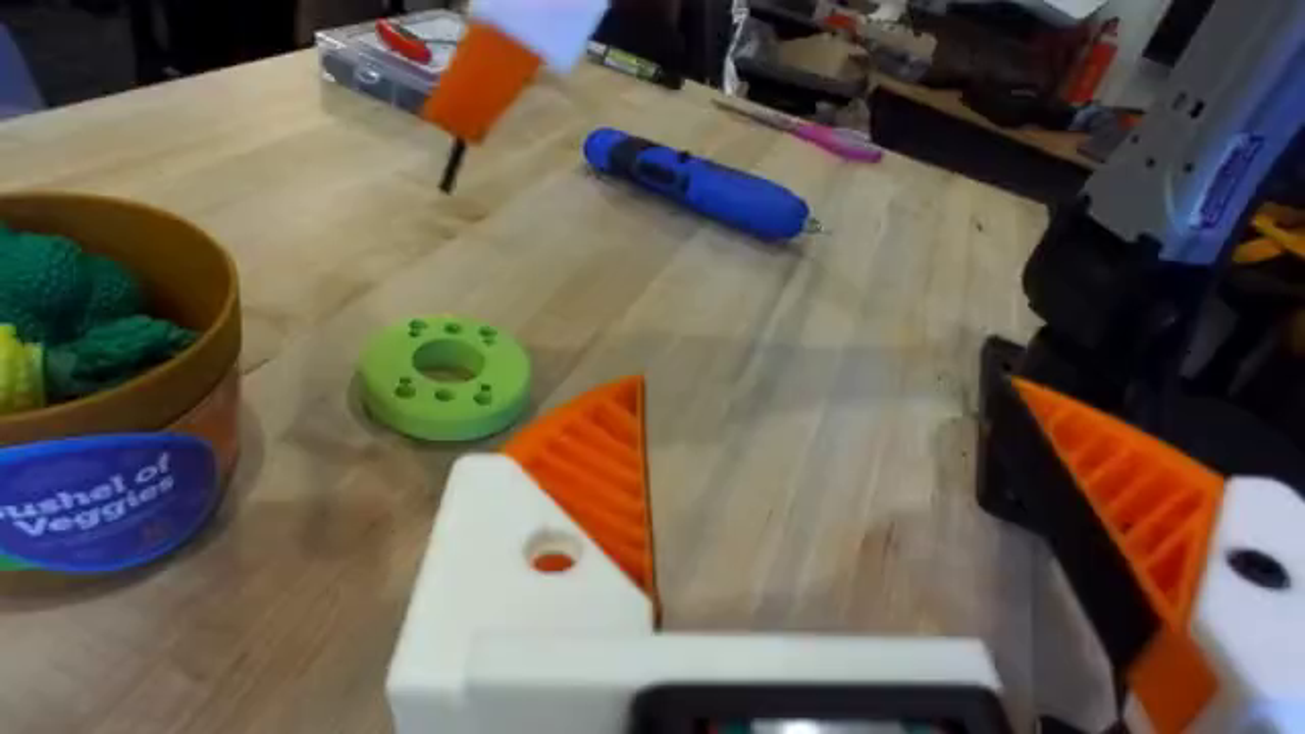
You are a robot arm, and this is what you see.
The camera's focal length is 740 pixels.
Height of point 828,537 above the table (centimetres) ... 0.0
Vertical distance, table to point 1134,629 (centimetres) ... 20.7
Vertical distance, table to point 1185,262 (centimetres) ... 15.3
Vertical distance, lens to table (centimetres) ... 27.4
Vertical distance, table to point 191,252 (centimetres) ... 8.8
